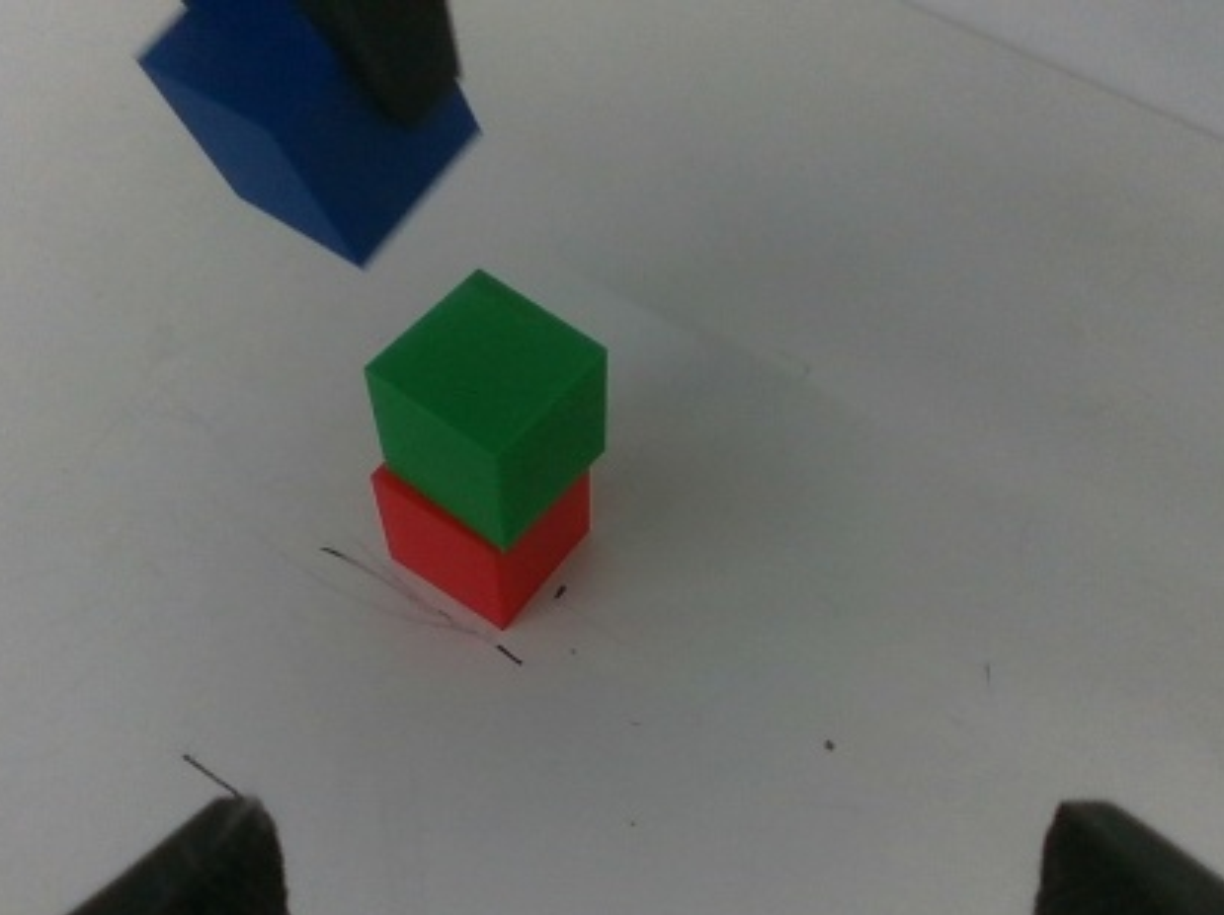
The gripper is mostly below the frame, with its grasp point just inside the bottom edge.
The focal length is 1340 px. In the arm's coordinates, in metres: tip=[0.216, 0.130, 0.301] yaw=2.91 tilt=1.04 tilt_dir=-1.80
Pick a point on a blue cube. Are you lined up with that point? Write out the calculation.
Blue cube: pixel (306, 146)
Going straight down, the gripper lands: below the image
Offset right in the image ≈ -0.069 m
Offset up in the image ≈ 0.195 m
Image right, in the arm's axes = (cos(yaw), sin(yaw)) = (cos(2.91), sin(2.91)) = (-0.973, 0.230)
Image up, in the arm's axes = (-sin(yaw), cos(yaw)) = (-0.230, -0.973)
Move = offset right * image right + offset up * image up = -0.069 * (-0.973, 0.230) + 0.195 * (-0.230, -0.973) = (0.022, -0.206) m
New position = tip + move = (0.216, 0.130) + (0.022, -0.206) = (0.238, -0.076) m
Length of the move = sqrt(0.022^2 + (-0.206)^2) = 0.207 m
Lined up (within 0.02 m)? 0.207 >= 0.02, so no
